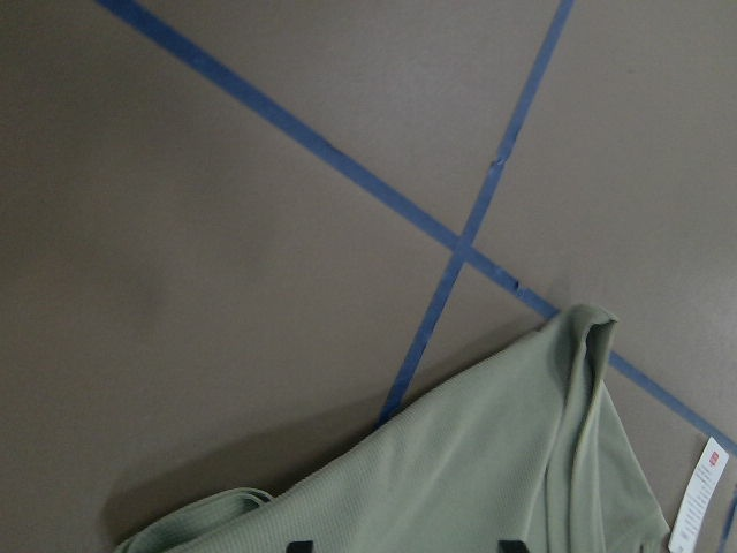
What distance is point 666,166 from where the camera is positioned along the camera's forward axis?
0.403 metres

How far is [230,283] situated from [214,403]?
54 millimetres

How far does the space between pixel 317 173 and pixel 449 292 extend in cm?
10.2

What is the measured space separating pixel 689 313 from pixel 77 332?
42.2cm

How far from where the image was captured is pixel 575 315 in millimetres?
356

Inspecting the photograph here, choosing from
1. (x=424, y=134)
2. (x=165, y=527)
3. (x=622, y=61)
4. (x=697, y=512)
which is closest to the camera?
(x=165, y=527)

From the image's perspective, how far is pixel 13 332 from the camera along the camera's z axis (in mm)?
201

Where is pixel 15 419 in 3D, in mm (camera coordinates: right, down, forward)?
(-134, 53, 203)

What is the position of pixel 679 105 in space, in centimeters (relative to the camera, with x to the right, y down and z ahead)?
(23.9, -13.4, 41.1)

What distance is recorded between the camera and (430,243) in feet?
0.962

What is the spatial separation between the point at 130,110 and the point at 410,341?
6.82 inches

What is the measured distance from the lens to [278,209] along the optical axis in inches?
9.72

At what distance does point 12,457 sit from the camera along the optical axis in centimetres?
20.3

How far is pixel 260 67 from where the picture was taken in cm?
24.1

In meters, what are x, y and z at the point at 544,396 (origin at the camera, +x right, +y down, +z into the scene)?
(0.112, 0.075, 0.343)

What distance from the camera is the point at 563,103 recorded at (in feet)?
1.130

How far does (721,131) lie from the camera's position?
44.2cm

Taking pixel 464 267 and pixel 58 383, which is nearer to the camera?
pixel 58 383

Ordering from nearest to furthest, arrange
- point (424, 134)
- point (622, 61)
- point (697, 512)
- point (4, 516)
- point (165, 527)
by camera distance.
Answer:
1. point (4, 516)
2. point (165, 527)
3. point (424, 134)
4. point (622, 61)
5. point (697, 512)

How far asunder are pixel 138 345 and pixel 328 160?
120mm

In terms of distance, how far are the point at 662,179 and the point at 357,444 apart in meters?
0.302

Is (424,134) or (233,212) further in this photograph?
(424,134)
